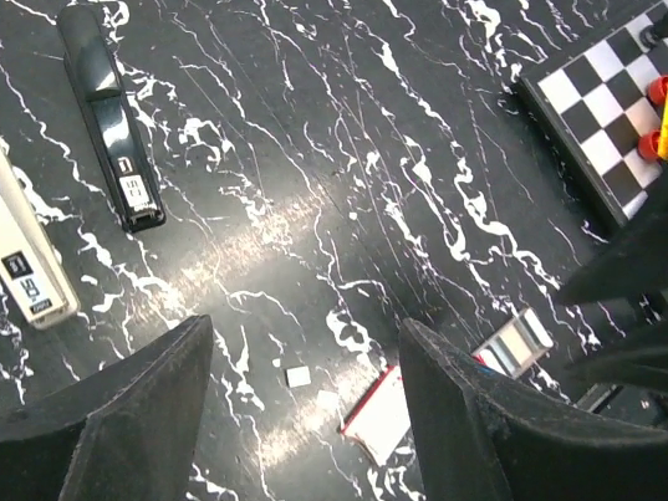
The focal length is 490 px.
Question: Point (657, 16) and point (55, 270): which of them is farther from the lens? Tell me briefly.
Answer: Comparing point (55, 270) and point (657, 16), the more distant object is point (657, 16).

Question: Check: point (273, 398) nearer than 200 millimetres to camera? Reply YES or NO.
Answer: NO

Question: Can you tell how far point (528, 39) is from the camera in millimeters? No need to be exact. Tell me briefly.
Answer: Seen from the camera, point (528, 39) lies at a depth of 510 millimetres.

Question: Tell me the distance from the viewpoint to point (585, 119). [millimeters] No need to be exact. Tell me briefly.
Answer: From the lens, point (585, 119) is about 484 millimetres away.

